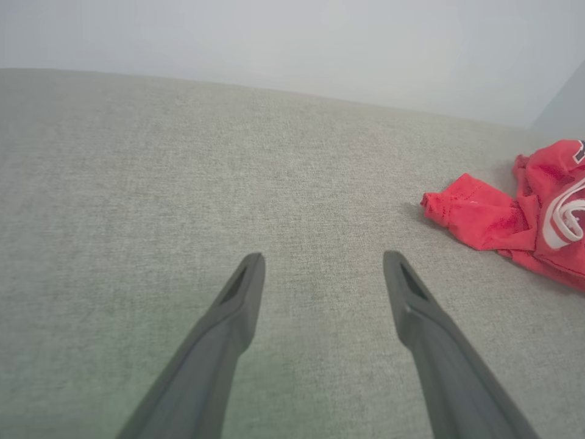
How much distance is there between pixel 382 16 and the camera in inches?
17.62

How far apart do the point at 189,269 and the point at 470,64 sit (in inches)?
23.60

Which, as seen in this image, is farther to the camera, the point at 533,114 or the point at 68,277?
the point at 533,114

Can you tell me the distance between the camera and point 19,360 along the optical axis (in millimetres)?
136

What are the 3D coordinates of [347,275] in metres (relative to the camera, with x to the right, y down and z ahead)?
(0.034, 0.035, 0.180)

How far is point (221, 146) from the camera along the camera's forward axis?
245 millimetres

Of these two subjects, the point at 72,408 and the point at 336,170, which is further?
the point at 336,170

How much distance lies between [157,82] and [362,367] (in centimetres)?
32.1

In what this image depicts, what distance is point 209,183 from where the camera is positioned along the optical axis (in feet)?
0.708

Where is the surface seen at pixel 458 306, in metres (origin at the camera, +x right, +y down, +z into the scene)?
(0.105, 0.056, 0.175)

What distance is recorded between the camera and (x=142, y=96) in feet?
0.949

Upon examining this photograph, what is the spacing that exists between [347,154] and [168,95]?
0.176m

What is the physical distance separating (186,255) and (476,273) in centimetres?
19.0

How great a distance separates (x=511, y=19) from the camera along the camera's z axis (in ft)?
1.513

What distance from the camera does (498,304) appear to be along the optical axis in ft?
0.590

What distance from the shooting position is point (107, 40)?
44.1 centimetres

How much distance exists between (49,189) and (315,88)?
1.398 feet

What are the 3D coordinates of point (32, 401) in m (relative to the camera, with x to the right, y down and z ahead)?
(-0.108, 0.076, 0.127)

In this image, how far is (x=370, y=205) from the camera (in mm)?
222

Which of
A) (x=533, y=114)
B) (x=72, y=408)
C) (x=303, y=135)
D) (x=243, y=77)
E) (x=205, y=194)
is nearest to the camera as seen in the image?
(x=72, y=408)

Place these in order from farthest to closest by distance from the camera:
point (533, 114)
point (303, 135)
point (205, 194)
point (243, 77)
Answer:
point (533, 114), point (243, 77), point (303, 135), point (205, 194)

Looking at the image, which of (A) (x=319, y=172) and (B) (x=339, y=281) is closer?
(B) (x=339, y=281)

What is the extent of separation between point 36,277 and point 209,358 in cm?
14.4
